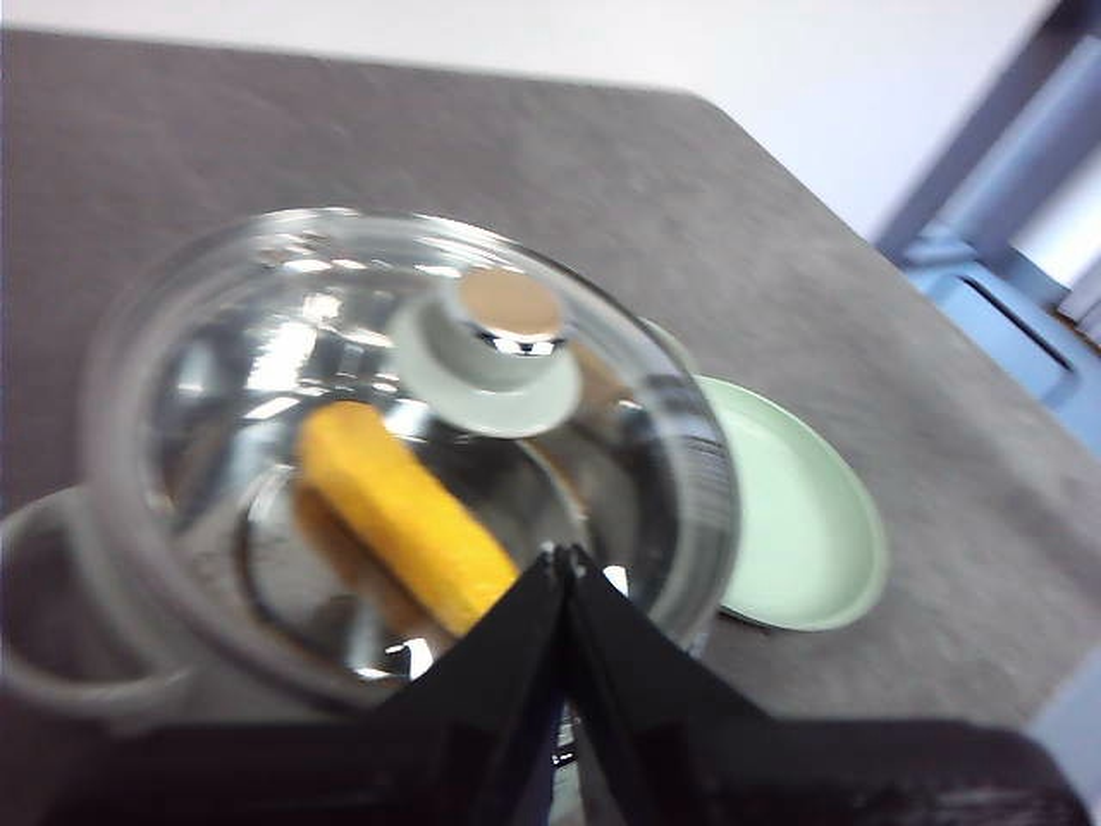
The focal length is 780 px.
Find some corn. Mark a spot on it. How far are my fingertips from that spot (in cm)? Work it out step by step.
Where the fingertips would meet: pixel (562, 571), depth ≈ 13.3 cm
Corn: pixel (405, 513), depth ≈ 29.2 cm
Ahead = object depth − fingertip depth = 29.2 − 13.3 = 15.9 cm
Right of the fingertips ≈ -5.9 cm
Down from the fingertips ≈ 1.0 cm
Total distance = √(ahead² + right² + down²) = √(15.9² + (-5.9)² + 1.0²) = 17.0 cm
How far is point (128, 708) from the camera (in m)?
0.21
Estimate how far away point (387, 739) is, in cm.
5.6
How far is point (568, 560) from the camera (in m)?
0.12
